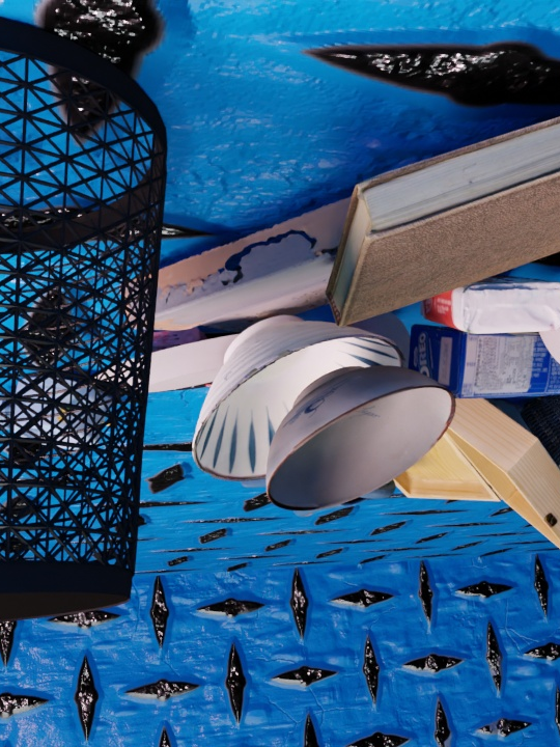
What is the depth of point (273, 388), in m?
0.702
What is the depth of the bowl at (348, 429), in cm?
69.6
